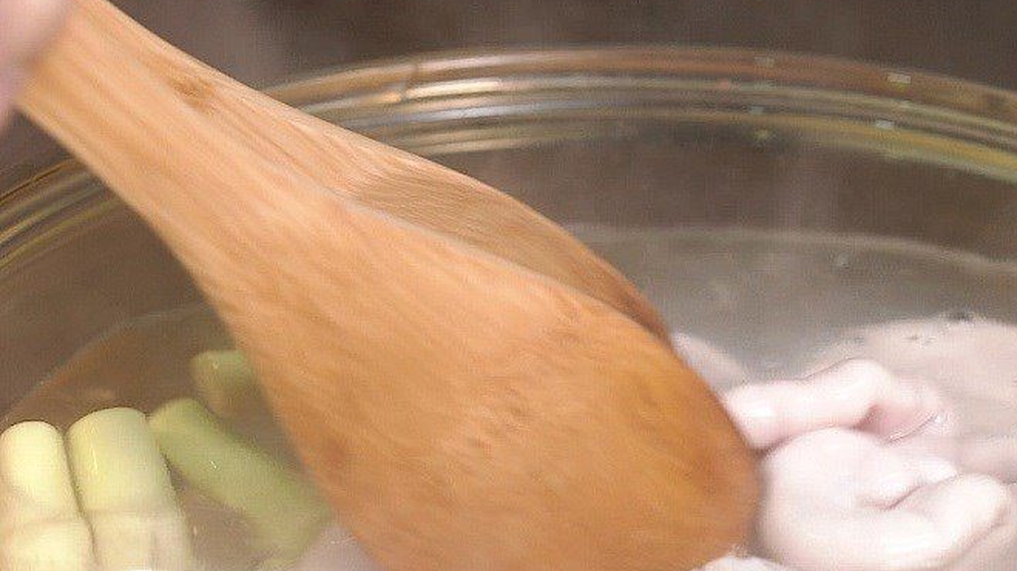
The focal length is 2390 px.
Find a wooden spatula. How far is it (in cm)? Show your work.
Position in the image: (415, 334)
Edge pixels: (57, 43), (699, 562)
Apparent span = √((699 − 57)² + (562 − 43)²) = 826 px
True span ≈ 14.0 cm
Distance from the camera = focal length × true span ÷ apparent span = 2390 × 14.0 ÷ 826 = 40.5 cm
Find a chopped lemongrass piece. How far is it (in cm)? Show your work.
Position in the image: (239, 477)
Edge pixels: (158, 409), (315, 537)
Apparent span = √((315 − 158)² + (537 − 409)²) = 203 px
True span ≈ 3.7 cm
Distance from the camera = focal length × true span ÷ apparent span = 2390 × 3.7 ÷ 203 = 43.6 cm
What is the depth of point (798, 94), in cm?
53.0
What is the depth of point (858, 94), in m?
0.528
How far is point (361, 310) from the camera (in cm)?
40.3
